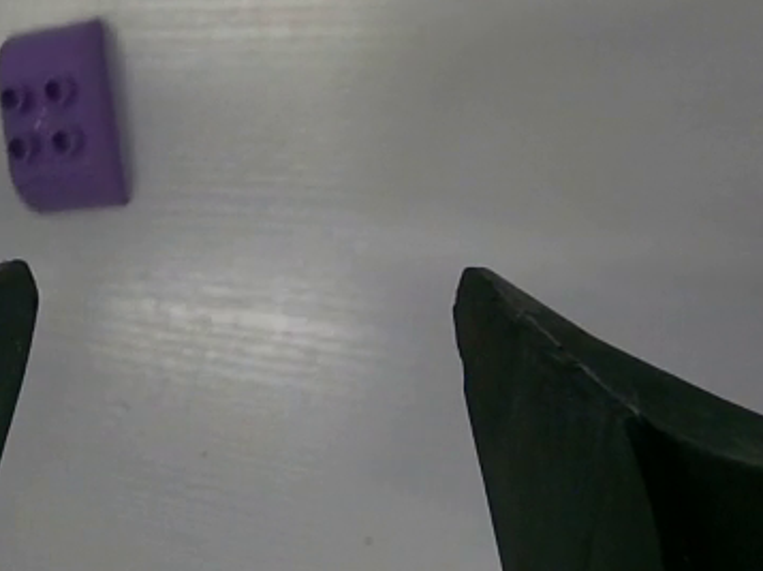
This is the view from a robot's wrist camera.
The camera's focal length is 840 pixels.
Measured from the fingertips, the purple brick is 14.1 cm away.
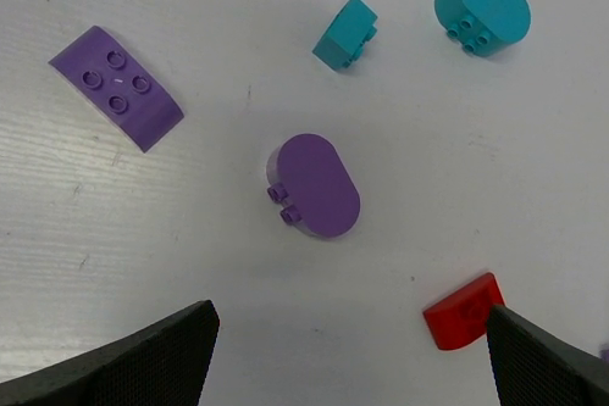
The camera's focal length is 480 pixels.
Measured from the fingertips, the purple oval lego @ (x=305, y=168) is 14.3 cm away.
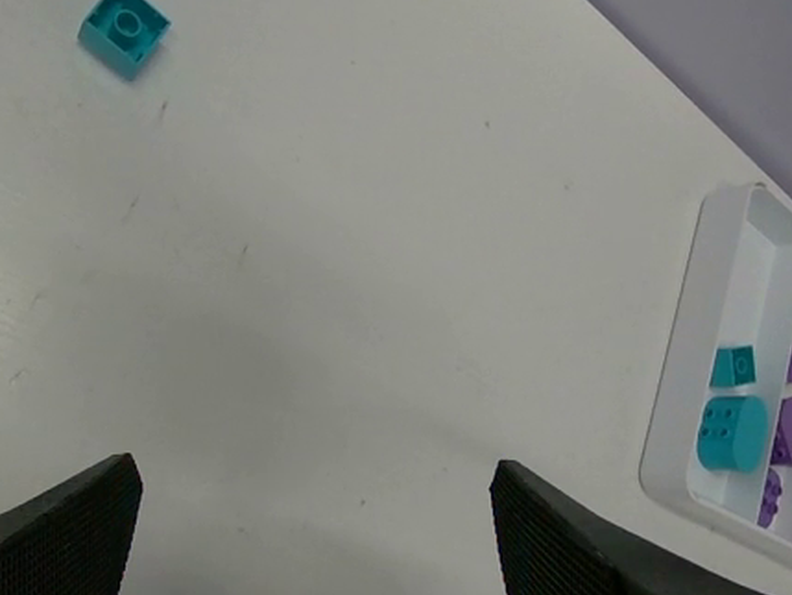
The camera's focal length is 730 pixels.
Measured from the fingertips, the small teal lego @ (x=124, y=28) is 30.9 cm away.
